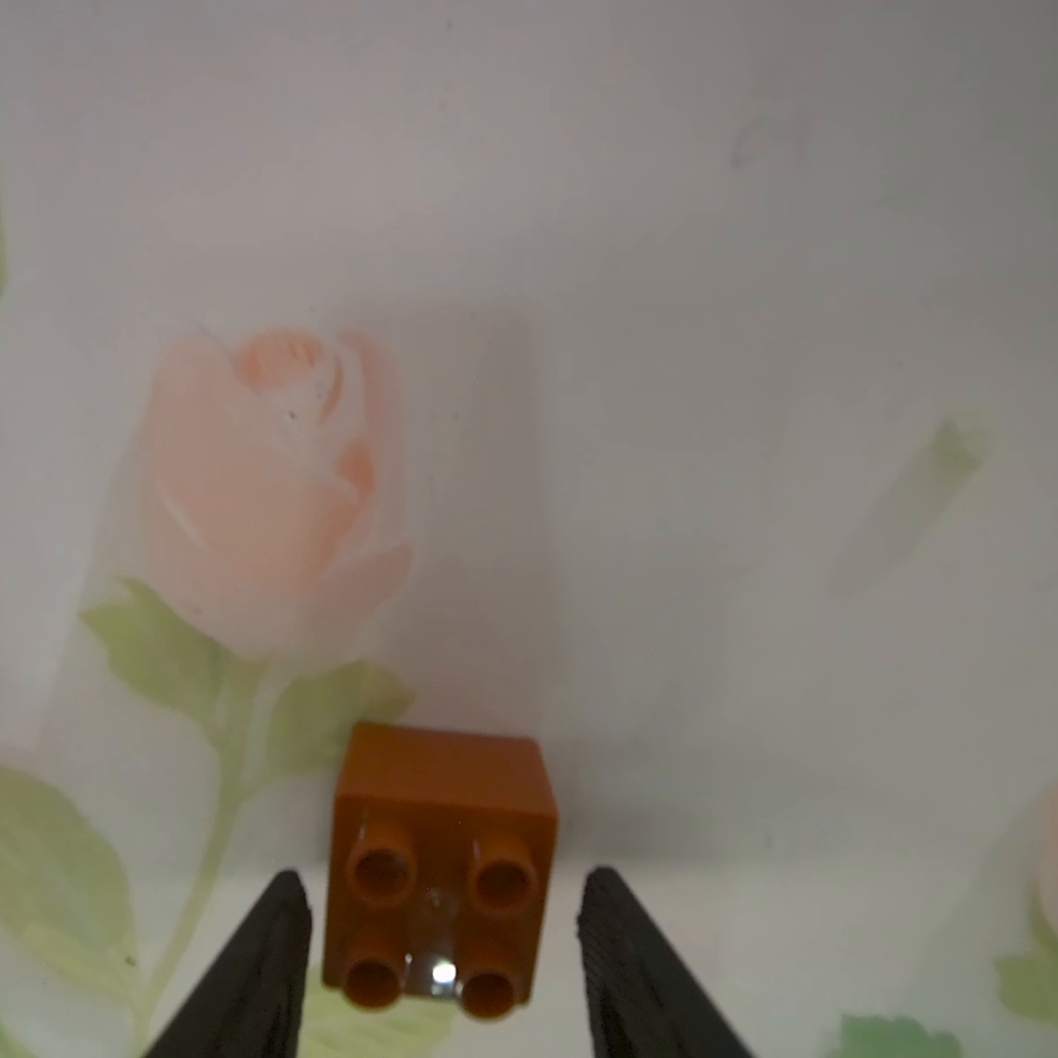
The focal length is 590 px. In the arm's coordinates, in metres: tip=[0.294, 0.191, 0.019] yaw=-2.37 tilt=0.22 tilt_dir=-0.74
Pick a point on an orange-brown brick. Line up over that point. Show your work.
Orange-brown brick: pixel (444, 831)
Going straight down, the gripper lands at: (447, 890)
Error right in the image: about 0.000 m
Error up in the image: about 0.016 m
Image right, in the arm's axes = (cos(yaw), sin(yaw)) = (cos(-2.37), sin(-2.37)) = (-0.717, -0.697)
Image up, in the arm's axes = (-sin(yaw), cos(yaw)) = (0.697, -0.717)
Move = error right * image right + error up * image up = 0.000 * (-0.717, -0.697) + 0.016 * (0.697, -0.717) = (0.011, -0.011) m
Goal = tip + move = (0.294, 0.191) + (0.011, -0.011) = (0.305, 0.180) m
Distance to move = sqrt(0.011^2 + (-0.011)^2) = 0.016 m
Lined up to begin with (within 0.02 m)? 0.016 < 0.02, so yes
